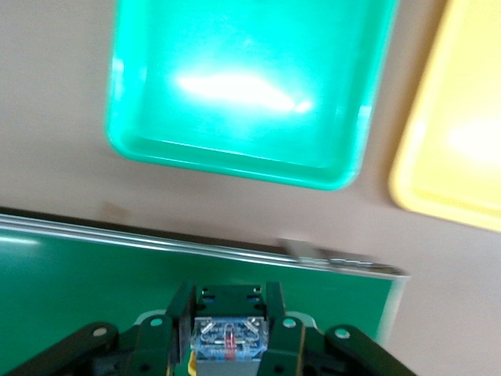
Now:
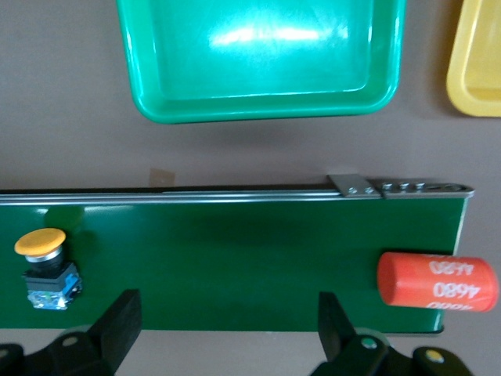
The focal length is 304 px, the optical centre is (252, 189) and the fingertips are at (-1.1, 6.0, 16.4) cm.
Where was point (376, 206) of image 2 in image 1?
[326, 278]
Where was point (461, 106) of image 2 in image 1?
[404, 200]
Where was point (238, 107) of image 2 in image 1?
[212, 161]
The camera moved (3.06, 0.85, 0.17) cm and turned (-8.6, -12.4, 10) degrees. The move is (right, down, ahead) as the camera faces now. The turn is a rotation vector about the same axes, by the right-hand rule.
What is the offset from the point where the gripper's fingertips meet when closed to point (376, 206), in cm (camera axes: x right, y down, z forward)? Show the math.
In image 1: (326, 278)
Lens distortion: small
With the camera's turn undone = (326, 278) rotated by (8.6, 12.4, -10) degrees = (409, 215)
Parallax in x = 409 - 376 = 33 px
Pixels from centre = 409 - 252 = 157 px
Depth = (focal length * move right - pixels from centre * move ahead) / parallax = (304 * 3.06 - 157 * 0.17) / 33 = (930.24 - 26.69) / 33 = 903.55 / 33 = 27.4 cm
Right of the camera = (x - centre x) * depth / focal length = (376 - 252) * 27.4 / 304 = 11.2 cm
Down from the camera = (y - centre y) * depth / focal length = (206 - 189) * 27.4 / 304 = 1.5 cm
Offset = (right, down, depth) - fingertips = (11.2, 1.5, 27.4) - (-1.1, 6.0, 16.4) = (12.3, -4.5, 11.0) cm
Between the fingers? no
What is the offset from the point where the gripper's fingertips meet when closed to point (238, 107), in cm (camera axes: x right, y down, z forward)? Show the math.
In image 1: (212, 161)
Lens distortion: small
With the camera's turn undone = (212, 161) rotated by (8.6, 12.4, -10) degrees = (269, 116)
Parallax in x = 269 - 238 = 31 px
Pixels from centre = 269 - 252 = 17 px
Depth = (focal length * move right - pixels from centre * move ahead) / parallax = (304 * 3.06 - 17 * 0.17) / 31 = (930.24 - 2.89) / 31 = 927.35 / 31 = 29.9 cm
Right of the camera = (x - centre x) * depth / focal length = (238 - 252) * 29.9 / 304 = -1.4 cm
Down from the camera = (y - centre y) * depth / focal length = (107 - 189) * 29.9 / 304 = -8.1 cm
Offset = (right, down, depth) - fingertips = (-1.4, -8.1, 29.9) - (-1.1, 6.0, 16.4) = (-0.3, -14.1, 13.5) cm
Between the fingers? no
